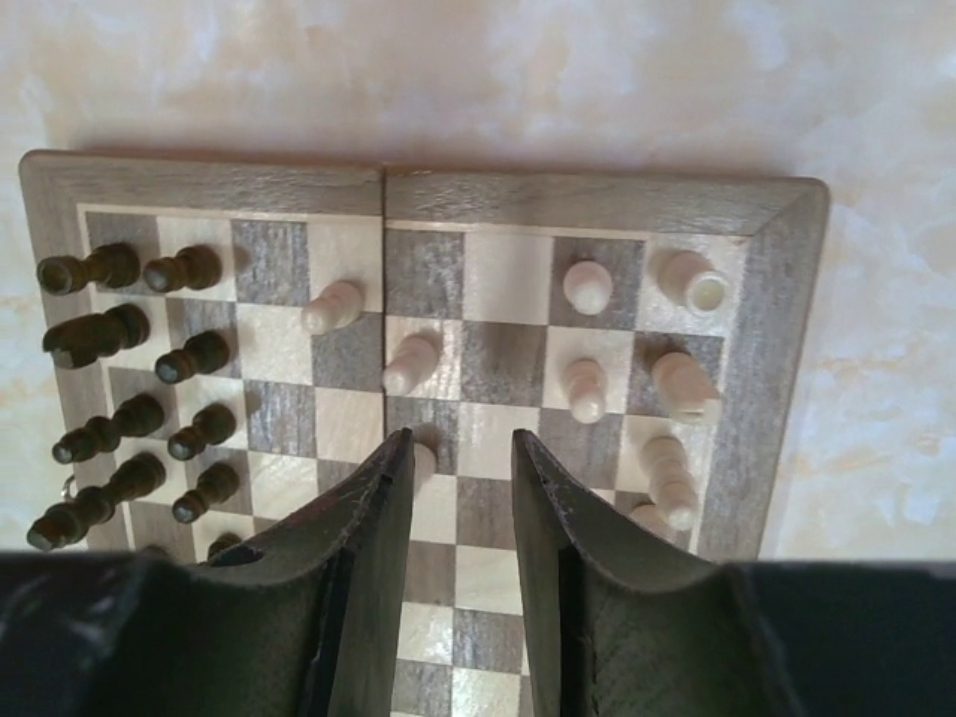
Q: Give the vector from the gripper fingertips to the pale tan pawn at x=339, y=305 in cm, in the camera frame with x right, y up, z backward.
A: (-4.3, 4.0, -4.9)
